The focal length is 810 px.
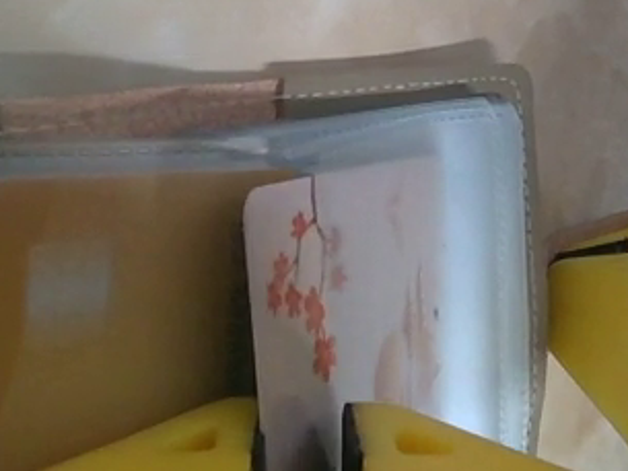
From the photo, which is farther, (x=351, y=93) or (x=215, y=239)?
(x=351, y=93)

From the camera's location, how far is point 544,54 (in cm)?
16.4

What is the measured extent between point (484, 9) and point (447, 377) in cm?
6.6

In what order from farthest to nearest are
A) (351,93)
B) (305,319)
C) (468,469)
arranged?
(351,93) > (305,319) > (468,469)

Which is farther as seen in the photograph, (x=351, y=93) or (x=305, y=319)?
(x=351, y=93)

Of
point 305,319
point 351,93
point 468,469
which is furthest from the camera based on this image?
point 351,93

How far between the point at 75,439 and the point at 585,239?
132mm

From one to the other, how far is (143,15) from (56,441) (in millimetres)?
48

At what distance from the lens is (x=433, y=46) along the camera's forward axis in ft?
0.44

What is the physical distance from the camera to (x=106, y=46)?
9.0 cm

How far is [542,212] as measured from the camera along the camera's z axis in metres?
0.17

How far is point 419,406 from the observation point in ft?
0.41

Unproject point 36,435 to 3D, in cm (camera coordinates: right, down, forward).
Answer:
(-2.8, 2.0, 8.5)

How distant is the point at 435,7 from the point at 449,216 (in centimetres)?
3.6

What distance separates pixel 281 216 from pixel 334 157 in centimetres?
1.9

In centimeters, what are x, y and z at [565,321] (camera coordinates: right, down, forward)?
(4.7, 1.6, 15.4)

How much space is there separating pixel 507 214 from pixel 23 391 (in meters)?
0.09

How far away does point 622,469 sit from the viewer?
0.697 feet

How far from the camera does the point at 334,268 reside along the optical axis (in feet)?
0.34

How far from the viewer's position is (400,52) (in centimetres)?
12.9

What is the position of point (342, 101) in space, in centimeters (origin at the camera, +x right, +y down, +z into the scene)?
(0.4, -2.0, 12.0)

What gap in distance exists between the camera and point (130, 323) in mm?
93
